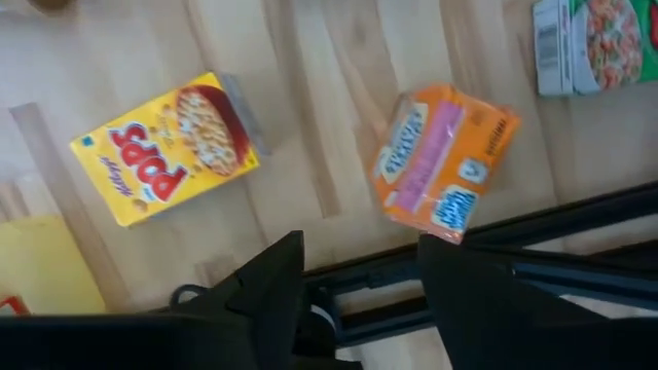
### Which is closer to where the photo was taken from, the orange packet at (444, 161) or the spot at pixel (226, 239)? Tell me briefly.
The orange packet at (444, 161).

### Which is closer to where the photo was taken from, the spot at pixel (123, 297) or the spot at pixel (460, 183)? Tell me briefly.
The spot at pixel (460, 183).

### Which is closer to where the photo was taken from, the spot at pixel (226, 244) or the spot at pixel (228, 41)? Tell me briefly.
The spot at pixel (228, 41).

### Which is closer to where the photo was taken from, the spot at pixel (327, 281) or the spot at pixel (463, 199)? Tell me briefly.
The spot at pixel (463, 199).

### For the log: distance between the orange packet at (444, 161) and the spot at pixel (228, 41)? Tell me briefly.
Straight line: 19.6 centimetres.

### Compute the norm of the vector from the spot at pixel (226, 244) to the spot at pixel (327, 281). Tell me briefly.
Around 9.6 centimetres.

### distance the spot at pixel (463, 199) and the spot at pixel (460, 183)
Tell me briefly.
My estimate is 0.8 centimetres.

